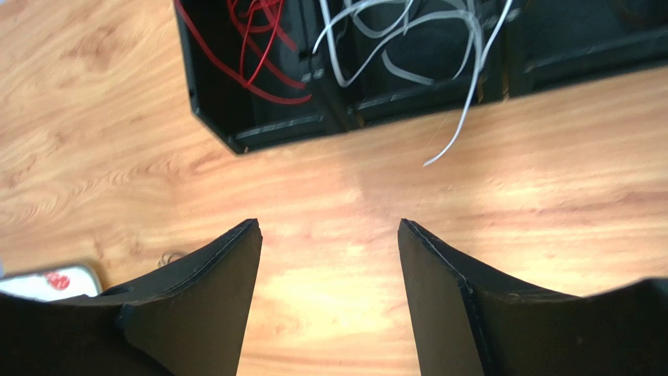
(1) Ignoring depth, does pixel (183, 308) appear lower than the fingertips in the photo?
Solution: yes
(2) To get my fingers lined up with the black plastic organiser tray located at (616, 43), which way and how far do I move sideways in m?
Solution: right by 0.166
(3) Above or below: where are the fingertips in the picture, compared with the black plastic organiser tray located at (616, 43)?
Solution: below
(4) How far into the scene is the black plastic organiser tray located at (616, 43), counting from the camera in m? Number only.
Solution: 0.193
